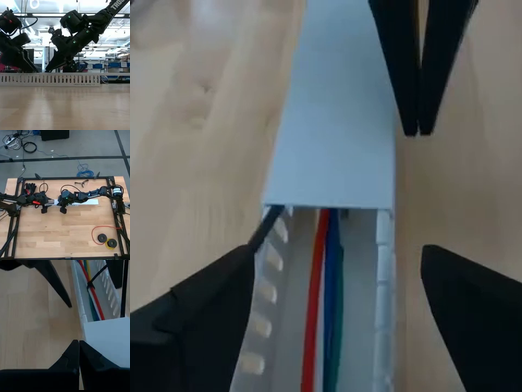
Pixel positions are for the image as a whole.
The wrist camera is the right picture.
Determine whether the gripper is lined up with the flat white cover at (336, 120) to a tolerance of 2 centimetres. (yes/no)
no

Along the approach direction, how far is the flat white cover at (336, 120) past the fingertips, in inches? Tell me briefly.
The axial distance from the jaws to the flat white cover at (336, 120) is 2 inches.

